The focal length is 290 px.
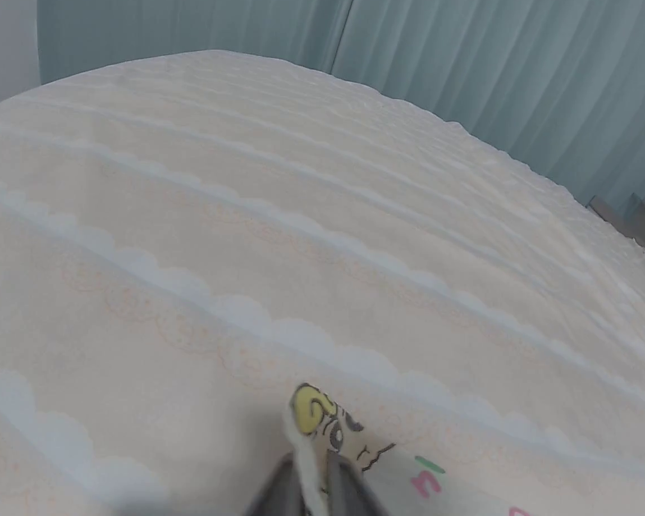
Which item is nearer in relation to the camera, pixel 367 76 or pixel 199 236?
pixel 199 236

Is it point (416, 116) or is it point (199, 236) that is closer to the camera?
point (199, 236)

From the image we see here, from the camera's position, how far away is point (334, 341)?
0.120 m

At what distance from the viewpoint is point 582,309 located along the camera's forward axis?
0.220m

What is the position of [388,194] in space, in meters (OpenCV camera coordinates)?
(0.056, -0.055, 0.249)

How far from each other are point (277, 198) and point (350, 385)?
0.429ft

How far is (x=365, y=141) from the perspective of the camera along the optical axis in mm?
350

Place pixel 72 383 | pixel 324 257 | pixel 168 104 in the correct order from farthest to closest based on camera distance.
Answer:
pixel 168 104 → pixel 324 257 → pixel 72 383

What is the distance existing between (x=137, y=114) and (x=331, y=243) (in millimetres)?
258

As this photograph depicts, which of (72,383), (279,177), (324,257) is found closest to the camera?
(72,383)

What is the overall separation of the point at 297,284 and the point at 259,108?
0.981 feet

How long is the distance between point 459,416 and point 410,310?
0.058 meters

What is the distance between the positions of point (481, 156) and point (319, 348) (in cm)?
61.1

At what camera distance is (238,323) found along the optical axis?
113 mm

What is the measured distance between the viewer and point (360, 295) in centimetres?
14.5

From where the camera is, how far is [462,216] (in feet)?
0.876

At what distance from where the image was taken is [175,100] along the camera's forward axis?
1.034 feet

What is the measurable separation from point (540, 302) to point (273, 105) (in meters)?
0.379

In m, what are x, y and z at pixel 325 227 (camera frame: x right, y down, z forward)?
(0.002, -0.019, 0.182)

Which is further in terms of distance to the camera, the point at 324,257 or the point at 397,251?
the point at 397,251

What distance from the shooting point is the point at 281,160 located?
0.788 feet

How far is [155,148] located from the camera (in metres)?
0.209

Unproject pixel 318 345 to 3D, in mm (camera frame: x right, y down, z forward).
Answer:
(-2, 36, 115)
